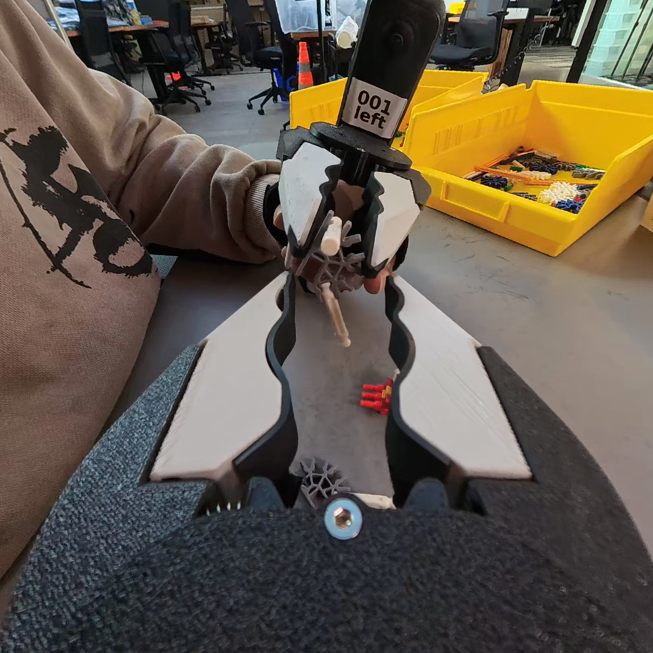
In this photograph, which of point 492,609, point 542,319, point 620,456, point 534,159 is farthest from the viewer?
point 534,159

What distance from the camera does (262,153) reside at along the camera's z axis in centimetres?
60.0

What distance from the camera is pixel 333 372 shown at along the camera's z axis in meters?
0.241

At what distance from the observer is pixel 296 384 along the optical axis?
0.236 m

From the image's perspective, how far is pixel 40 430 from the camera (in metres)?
0.190

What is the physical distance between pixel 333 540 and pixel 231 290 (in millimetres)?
292

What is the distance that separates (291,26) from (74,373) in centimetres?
296.1

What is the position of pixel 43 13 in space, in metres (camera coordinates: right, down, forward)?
(-0.596, -0.664, 0.688)

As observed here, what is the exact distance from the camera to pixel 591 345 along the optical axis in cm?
23.9

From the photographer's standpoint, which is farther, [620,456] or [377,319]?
[377,319]

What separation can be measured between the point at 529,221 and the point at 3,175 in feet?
1.324

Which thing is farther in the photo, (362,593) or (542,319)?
(542,319)

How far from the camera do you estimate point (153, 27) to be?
312.1 cm

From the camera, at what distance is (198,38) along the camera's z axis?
476.7 centimetres

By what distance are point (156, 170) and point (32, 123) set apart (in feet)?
0.306

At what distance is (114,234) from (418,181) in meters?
0.244

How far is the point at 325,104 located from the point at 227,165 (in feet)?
1.112

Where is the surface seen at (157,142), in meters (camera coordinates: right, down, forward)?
(-0.162, -0.180, 0.316)

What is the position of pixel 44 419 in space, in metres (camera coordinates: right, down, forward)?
(-0.156, 0.051, 0.193)

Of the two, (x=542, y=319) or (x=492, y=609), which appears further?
(x=542, y=319)

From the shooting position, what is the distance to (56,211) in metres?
0.230

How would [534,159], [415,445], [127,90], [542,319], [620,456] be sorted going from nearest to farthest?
[415,445]
[620,456]
[542,319]
[127,90]
[534,159]

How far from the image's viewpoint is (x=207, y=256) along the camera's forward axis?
0.359 meters
